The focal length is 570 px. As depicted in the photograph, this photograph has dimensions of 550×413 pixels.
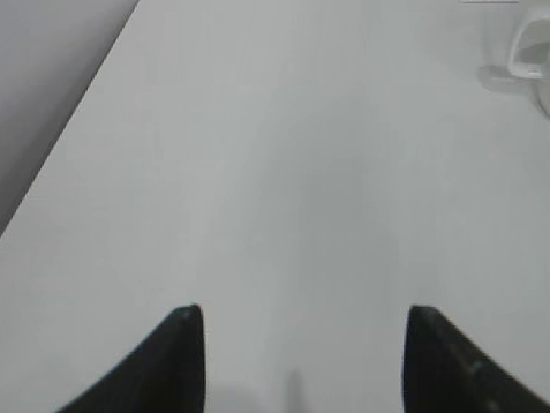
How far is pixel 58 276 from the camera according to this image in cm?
35.7

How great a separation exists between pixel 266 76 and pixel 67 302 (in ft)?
0.799

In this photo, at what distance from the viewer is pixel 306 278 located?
0.338m

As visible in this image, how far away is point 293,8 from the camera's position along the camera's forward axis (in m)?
0.547

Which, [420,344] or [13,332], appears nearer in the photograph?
[420,344]

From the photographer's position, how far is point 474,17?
0.508 meters

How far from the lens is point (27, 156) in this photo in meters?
0.470

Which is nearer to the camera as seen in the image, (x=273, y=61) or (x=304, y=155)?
(x=304, y=155)

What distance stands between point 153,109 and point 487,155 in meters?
0.259

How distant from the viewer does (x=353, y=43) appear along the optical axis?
0.499m

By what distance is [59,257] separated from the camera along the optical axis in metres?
0.367

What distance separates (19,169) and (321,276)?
27.3 cm

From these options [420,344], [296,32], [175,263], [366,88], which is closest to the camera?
[420,344]

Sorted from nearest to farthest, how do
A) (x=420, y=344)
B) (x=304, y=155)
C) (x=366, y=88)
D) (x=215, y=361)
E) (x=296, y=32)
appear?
(x=420, y=344)
(x=215, y=361)
(x=304, y=155)
(x=366, y=88)
(x=296, y=32)

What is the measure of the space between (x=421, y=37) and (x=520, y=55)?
8.4 centimetres

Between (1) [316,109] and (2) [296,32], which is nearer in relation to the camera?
(1) [316,109]

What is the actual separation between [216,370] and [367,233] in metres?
0.124

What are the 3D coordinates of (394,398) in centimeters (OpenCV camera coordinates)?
(6.0, 9.6, 28.5)

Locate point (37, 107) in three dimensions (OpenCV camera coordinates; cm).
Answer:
(-19.5, -8.1, 47.3)

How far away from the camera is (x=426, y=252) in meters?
0.342

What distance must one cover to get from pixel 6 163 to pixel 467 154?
34.7cm

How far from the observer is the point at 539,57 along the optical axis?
0.457 m

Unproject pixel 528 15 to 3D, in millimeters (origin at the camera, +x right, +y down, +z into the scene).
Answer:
(175, -132, 388)
